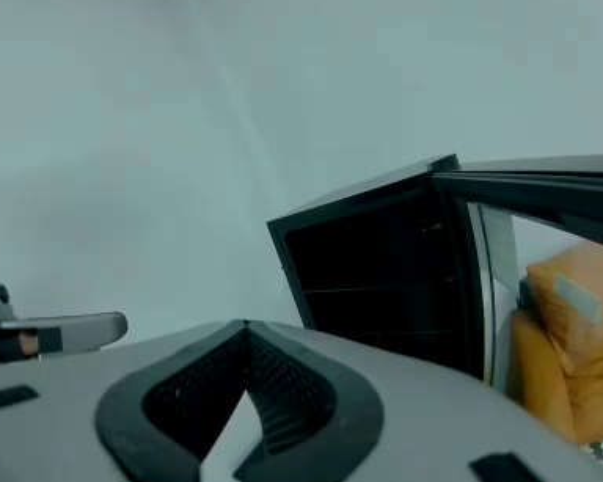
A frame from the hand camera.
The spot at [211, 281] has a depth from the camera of 752 mm.
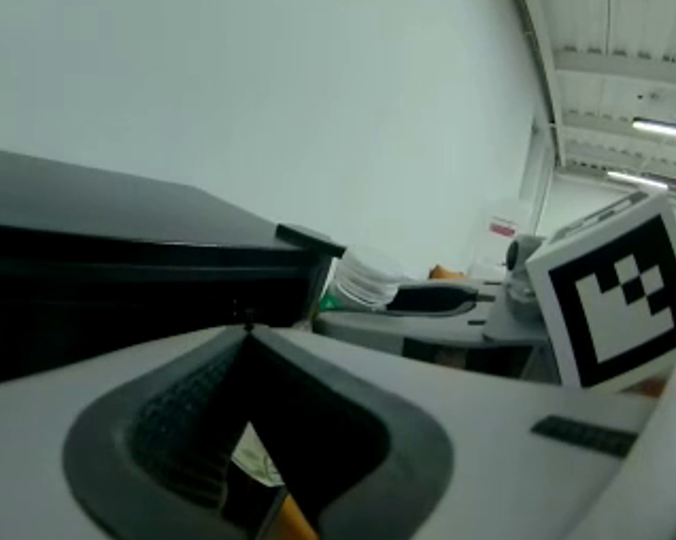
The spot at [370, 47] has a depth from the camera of 799 mm.
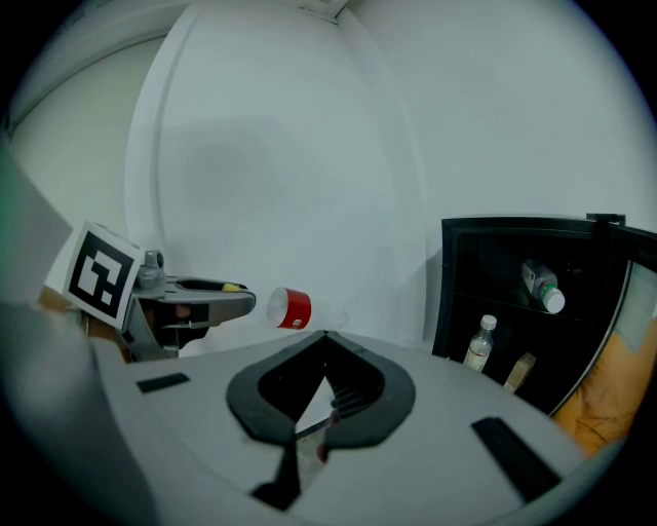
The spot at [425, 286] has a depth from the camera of 657 mm.
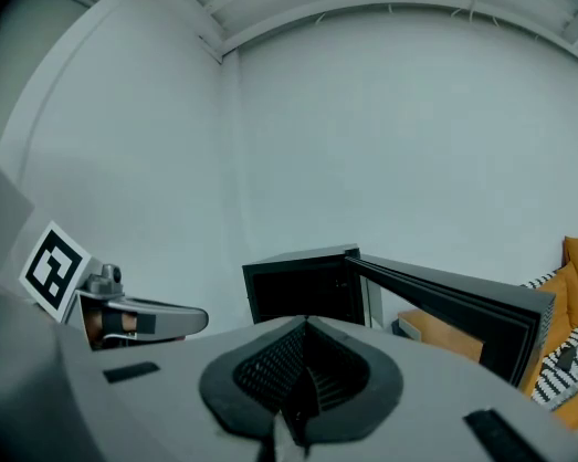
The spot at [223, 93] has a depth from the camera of 1033 mm.
